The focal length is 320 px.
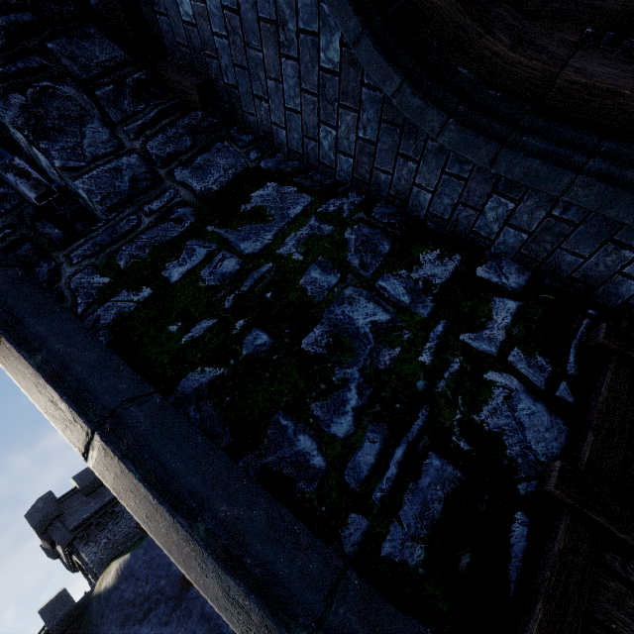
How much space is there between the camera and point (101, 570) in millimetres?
20438

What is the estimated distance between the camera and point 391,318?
2.19m

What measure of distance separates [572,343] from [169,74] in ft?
13.0

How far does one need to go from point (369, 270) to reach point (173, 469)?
69.3 inches

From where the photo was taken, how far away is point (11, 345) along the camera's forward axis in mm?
1856

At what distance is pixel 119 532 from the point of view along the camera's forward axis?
72.8ft

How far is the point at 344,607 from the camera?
4.24ft

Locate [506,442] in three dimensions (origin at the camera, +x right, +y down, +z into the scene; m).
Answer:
(1.07, 0.70, 1.78)

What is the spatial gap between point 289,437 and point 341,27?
2.32 meters

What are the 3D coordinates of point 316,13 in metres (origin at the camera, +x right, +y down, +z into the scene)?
(0.00, -1.96, 2.05)

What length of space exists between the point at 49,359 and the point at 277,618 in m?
1.76

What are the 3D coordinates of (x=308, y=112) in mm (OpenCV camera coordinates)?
(-70, -1689, 2617)

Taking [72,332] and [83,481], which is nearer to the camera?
[72,332]

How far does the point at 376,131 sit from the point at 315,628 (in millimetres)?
2871

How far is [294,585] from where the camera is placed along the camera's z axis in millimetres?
1291

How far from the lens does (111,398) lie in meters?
1.69

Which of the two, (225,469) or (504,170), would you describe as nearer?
(225,469)

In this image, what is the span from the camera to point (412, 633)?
4.32ft

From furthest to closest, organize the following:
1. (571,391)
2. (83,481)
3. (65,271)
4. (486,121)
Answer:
(83,481) → (65,271) → (571,391) → (486,121)

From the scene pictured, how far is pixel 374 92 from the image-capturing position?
7.14 feet

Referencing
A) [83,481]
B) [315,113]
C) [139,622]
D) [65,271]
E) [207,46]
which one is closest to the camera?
[65,271]

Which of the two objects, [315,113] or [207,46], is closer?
[315,113]

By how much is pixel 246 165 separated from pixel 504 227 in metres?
2.29
